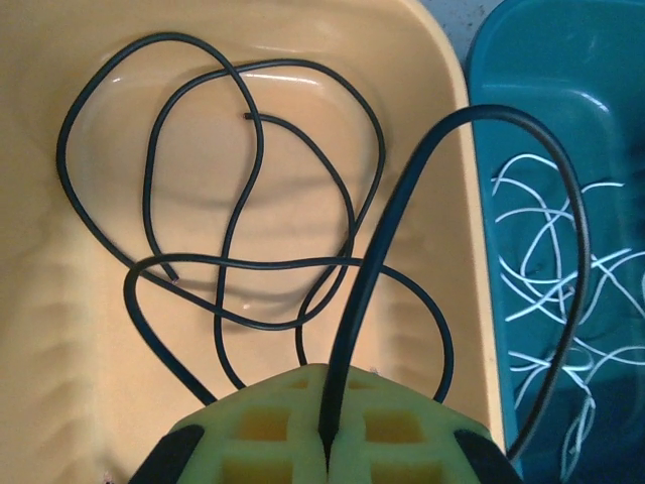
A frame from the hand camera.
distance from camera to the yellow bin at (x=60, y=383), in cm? about 14.4 cm
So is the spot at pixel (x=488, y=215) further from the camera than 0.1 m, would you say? yes
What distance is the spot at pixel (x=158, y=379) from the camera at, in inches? about 6.6 in
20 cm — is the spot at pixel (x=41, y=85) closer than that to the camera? yes
